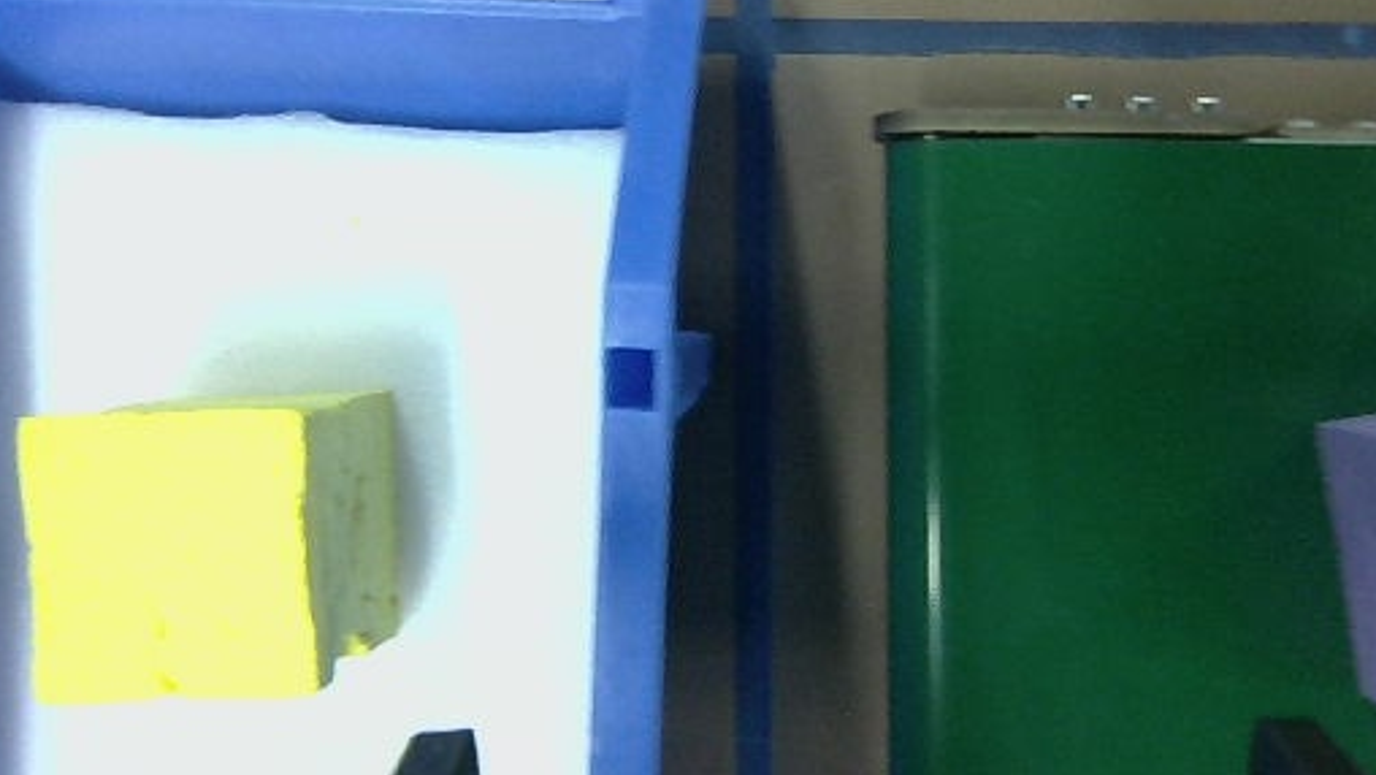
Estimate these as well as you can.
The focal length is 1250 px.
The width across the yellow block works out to 76 millimeters.
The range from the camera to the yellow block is 251 millimeters.
